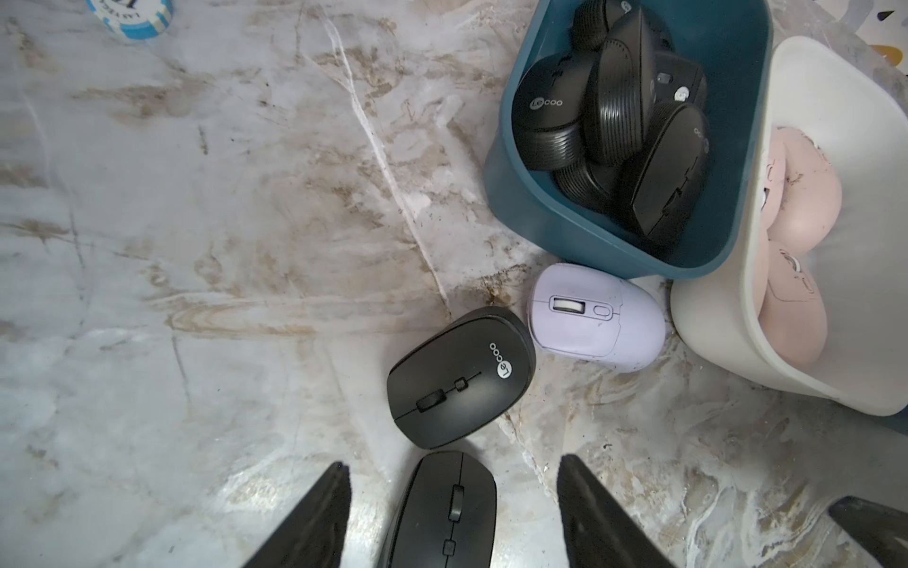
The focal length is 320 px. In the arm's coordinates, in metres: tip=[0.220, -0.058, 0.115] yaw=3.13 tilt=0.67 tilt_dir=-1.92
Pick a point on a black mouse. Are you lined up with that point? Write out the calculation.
Black mouse: at (465, 375)
Going straight down, the gripper lands at: (407, 416)
Error right in the picture ≈ 0.031 m
Error up in the picture ≈ 0.021 m
Picture right, in the arm's axes = (cos(yaw), sin(yaw)) = (cos(3.13), sin(3.13)) = (-1.000, 0.012)
Picture up, in the arm's axes = (-sin(yaw), cos(yaw)) = (-0.012, -1.000)
Move = error right × picture right + error up × picture up = 0.031 × (-1.000, 0.012) + 0.021 × (-0.012, -1.000) = (-0.031, -0.021) m
Target = tip + move = (0.220, -0.058) + (-0.031, -0.021) = (0.189, -0.079) m
Distance to move = √((-0.031)² + (-0.021)²) = 0.037 m
Lined up (within 0.02 m)? 0.037 ≥ 0.02, so no
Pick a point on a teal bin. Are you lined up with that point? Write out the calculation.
Teal bin: at (720, 32)
Going straight down, the gripper lands at: (407, 416)
Error right in the picture ≈ 0.237 m
Error up in the picture ≈ 0.268 m
Picture right, in the arm's axes = (cos(yaw), sin(yaw)) = (cos(3.13), sin(3.13)) = (-1.000, 0.012)
Picture up, in the arm's axes = (-sin(yaw), cos(yaw)) = (-0.012, -1.000)
Move = error right × picture right + error up × picture up = 0.237 × (-1.000, 0.012) + 0.268 × (-0.012, -1.000) = (-0.240, -0.265) m
Target = tip + move = (0.220, -0.058) + (-0.240, -0.265) = (-0.020, -0.323) m
Distance to move = √((-0.240)² + (-0.265)²) = 0.358 m
Lined up (within 0.02 m)? 0.358 ≥ 0.02, so no
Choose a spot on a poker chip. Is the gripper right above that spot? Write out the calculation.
Poker chip: at (130, 20)
Going straight down, the gripper lands at: (407, 416)
Error right in the picture ≈ -0.164 m
Error up in the picture ≈ 0.213 m
Picture right, in the arm's axes = (cos(yaw), sin(yaw)) = (cos(3.13), sin(3.13)) = (-1.000, 0.012)
Picture up, in the arm's axes = (-sin(yaw), cos(yaw)) = (-0.012, -1.000)
Move = error right × picture right + error up × picture up = -0.164 × (-1.000, 0.012) + 0.213 × (-0.012, -1.000) = (0.161, -0.215) m
Target = tip + move = (0.220, -0.058) + (0.161, -0.215) = (0.381, -0.273) m
Distance to move = √(0.161² + (-0.215)²) = 0.269 m
Lined up (within 0.02 m)? 0.269 ≥ 0.02, so no
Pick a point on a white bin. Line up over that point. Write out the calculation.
White bin: at (824, 99)
Going straight down, the gripper lands at: (407, 416)
Error right in the picture ≈ 0.341 m
Error up in the picture ≈ 0.231 m
Picture right, in the arm's axes = (cos(yaw), sin(yaw)) = (cos(3.13), sin(3.13)) = (-1.000, 0.012)
Picture up, in the arm's axes = (-sin(yaw), cos(yaw)) = (-0.012, -1.000)
Move = error right × picture right + error up × picture up = 0.341 × (-1.000, 0.012) + 0.231 × (-0.012, -1.000) = (-0.344, -0.227) m
Target = tip + move = (0.220, -0.058) + (-0.344, -0.227) = (-0.124, -0.285) m
Distance to move = √((-0.344)² + (-0.227)²) = 0.412 m
Lined up already (within 0.02 m)? 0.412 ≥ 0.02, so no
